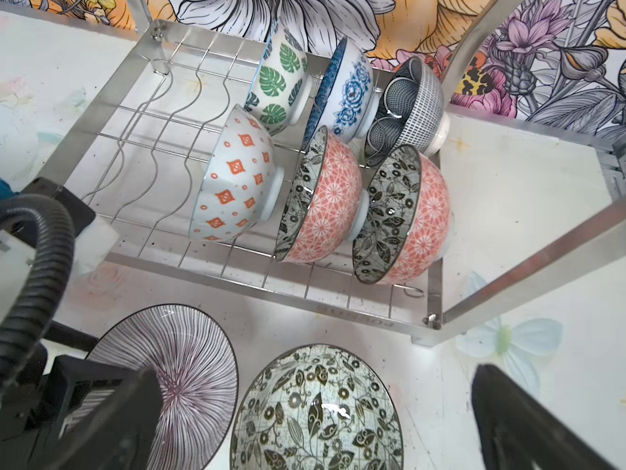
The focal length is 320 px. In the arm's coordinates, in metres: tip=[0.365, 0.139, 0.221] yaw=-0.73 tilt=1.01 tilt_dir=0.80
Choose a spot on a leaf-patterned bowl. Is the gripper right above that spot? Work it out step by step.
Leaf-patterned bowl: pixel (303, 423)
Going straight down, the gripper lands at: (295, 399)
Error right in the picture: about 0.007 m
Error up in the picture: about -0.015 m
Picture right, in the arm's axes = (cos(yaw), sin(yaw)) = (cos(-0.73), sin(-0.73)) = (0.745, -0.667)
Picture up, in the arm's axes = (-sin(yaw), cos(yaw)) = (0.667, 0.745)
Move = error right * picture right + error up * picture up = 0.007 * (0.745, -0.667) + (-0.015) * (0.667, 0.745) = (-0.005, -0.016) m
Goal = tip + move = (0.365, 0.139) + (-0.005, -0.016) = (0.360, 0.123) m
Length of the move = sqrt((-0.005)^2 + (-0.016)^2) = 0.017 m
Lined up (within 0.02 m)? 0.017 < 0.02, so yes
